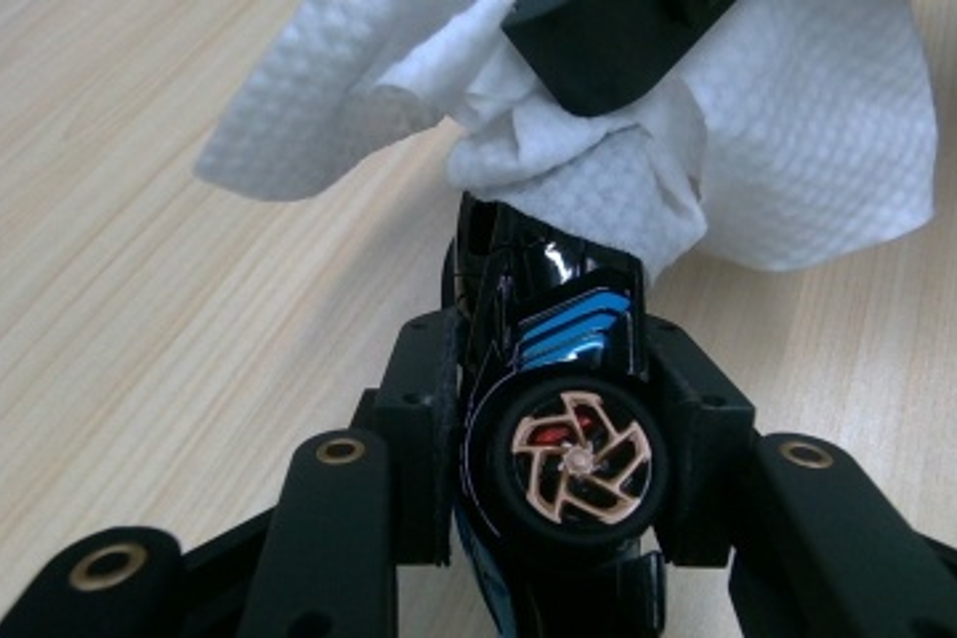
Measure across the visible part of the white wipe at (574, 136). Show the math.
Actual span ~ 12.0 cm
Edge pixels: (213, 136), (934, 136)
Span in pixels = 934 - 213 = 721 px
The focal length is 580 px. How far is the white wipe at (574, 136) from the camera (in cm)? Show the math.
Distance = focal length * actual span / span in pixels = 580 * 12.0 / 721 = 9.7 cm
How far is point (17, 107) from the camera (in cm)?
23.1
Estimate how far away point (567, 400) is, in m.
0.074
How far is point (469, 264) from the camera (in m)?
0.096
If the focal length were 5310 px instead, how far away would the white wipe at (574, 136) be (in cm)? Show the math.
Distance = focal length * actual span / span in pixels = 5310 * 12.0 / 721 = 88.4 cm
